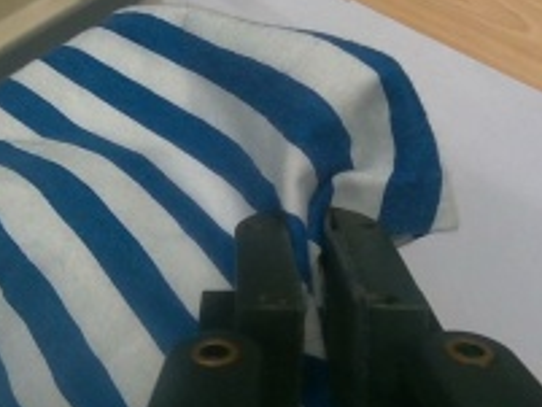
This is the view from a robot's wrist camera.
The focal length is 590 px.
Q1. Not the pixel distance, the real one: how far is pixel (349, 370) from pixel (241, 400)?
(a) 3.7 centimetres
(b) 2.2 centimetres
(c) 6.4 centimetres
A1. (b) 2.2 centimetres

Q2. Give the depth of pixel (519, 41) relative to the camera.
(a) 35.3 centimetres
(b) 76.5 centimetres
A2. (a) 35.3 centimetres

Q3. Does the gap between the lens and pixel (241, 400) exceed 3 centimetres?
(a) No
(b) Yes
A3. (b) Yes

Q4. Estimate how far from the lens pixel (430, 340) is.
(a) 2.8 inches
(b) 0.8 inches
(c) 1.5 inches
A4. (a) 2.8 inches

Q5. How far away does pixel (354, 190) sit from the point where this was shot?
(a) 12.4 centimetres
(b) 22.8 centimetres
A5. (a) 12.4 centimetres

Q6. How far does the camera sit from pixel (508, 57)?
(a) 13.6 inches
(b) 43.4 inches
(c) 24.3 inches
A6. (a) 13.6 inches

